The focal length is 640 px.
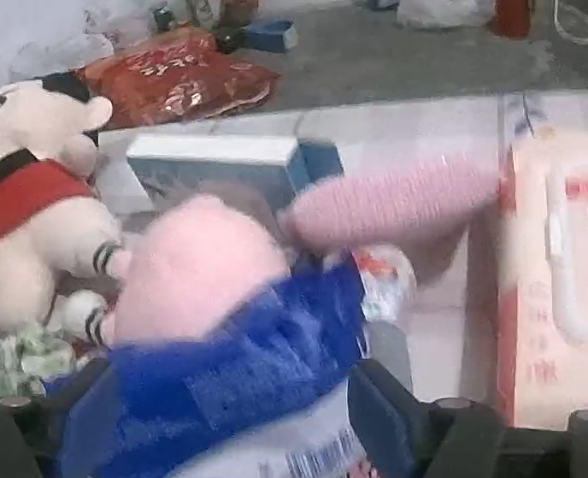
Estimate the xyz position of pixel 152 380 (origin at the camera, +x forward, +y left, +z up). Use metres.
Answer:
(0.240, 0.055, -0.055)

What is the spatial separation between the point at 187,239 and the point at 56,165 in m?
0.16

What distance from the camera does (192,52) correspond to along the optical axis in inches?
59.47

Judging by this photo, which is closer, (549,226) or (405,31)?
(549,226)

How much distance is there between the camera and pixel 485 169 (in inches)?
12.59

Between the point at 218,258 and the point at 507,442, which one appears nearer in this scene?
the point at 507,442

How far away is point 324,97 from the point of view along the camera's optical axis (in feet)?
4.74

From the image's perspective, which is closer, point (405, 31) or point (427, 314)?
point (427, 314)

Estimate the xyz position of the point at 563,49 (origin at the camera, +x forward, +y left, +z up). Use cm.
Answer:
(133.2, -62.7, 43.2)

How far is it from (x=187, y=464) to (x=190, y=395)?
0.03 meters

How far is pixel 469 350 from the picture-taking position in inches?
12.17

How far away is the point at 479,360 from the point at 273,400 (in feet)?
0.39

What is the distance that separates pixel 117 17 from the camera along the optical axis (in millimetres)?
1718

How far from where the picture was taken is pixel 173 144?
15.86 inches

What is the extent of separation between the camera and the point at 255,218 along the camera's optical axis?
372mm

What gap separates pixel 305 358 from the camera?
24.3 cm

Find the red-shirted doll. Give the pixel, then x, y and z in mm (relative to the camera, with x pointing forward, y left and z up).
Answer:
(25, 211), at (393, 176, 18)

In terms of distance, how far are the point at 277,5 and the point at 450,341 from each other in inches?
65.97
